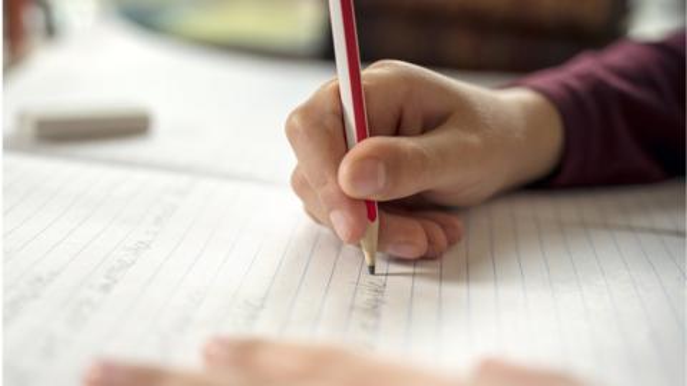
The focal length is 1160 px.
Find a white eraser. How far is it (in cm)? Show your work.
Location: (83, 122)
Edges: (19, 123), (149, 120)
Apparent size = sqrt((149 - 19)^2 + (123 - 120)^2) = 130 px
Physical size: about 4.7 cm
Distance from the camera = focal length * physical size / apparent size = 1160 * 4.7 / 130 = 41.9 cm
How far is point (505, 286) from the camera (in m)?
0.305
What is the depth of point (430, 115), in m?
0.342
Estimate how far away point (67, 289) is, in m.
0.289
